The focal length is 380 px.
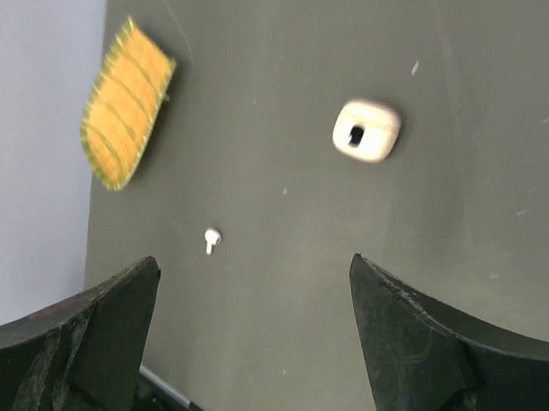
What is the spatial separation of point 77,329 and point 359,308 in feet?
0.301

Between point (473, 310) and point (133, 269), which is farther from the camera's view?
point (473, 310)

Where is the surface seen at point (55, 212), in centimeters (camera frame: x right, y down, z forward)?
(-38.2, 1.2, 64.0)

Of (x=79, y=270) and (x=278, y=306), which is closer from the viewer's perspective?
(x=278, y=306)

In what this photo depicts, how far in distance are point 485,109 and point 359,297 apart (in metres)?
0.214

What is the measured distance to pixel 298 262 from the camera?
374 mm

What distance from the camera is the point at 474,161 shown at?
280mm

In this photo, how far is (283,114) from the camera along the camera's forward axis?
0.387m

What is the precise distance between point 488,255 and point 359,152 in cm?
12.3

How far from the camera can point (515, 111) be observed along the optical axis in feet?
0.869

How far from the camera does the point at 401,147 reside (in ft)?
1.027

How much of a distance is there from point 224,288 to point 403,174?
0.786 ft

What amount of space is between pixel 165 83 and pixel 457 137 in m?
0.332

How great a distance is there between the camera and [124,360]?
108 millimetres

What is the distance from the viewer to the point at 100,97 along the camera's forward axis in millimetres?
561

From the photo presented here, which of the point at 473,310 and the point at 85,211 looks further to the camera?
the point at 85,211

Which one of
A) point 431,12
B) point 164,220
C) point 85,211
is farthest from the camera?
point 85,211

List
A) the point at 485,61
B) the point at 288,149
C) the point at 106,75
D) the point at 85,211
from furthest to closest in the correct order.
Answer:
the point at 85,211 → the point at 106,75 → the point at 288,149 → the point at 485,61

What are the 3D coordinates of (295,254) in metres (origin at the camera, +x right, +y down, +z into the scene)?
(0.020, 0.049, 0.376)

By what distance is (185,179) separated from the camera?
480 millimetres

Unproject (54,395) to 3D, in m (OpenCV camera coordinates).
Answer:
(-0.043, 0.037, 0.070)

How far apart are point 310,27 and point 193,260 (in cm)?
29.6

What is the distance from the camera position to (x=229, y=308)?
430 mm
